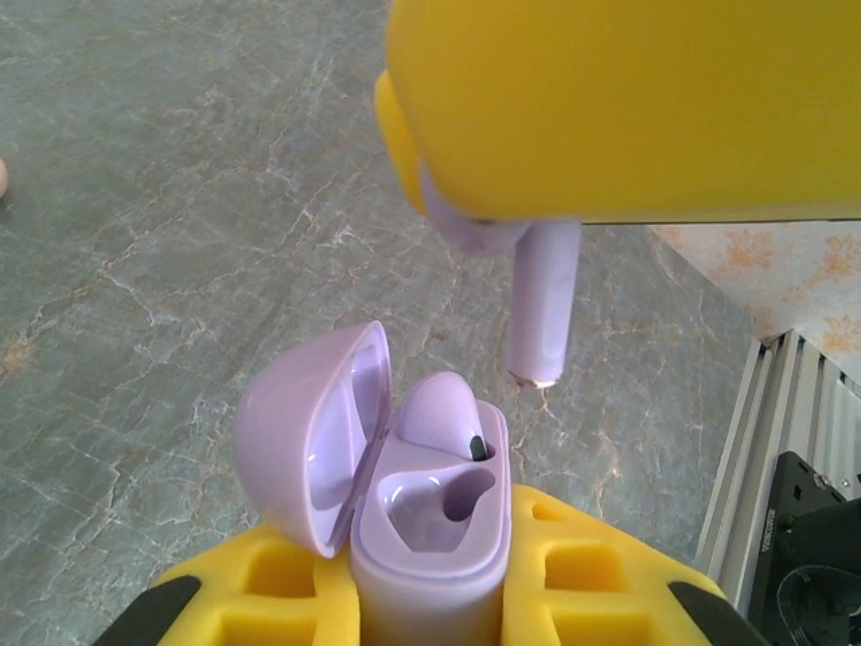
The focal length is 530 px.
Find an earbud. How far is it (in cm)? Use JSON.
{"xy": [437, 416], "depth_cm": 8.0}
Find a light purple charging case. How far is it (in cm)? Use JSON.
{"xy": [423, 512], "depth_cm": 7.3}
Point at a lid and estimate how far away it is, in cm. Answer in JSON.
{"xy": [312, 413], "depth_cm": 6.3}
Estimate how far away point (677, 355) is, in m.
0.484
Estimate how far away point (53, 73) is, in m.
0.354
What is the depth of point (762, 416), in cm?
49.3
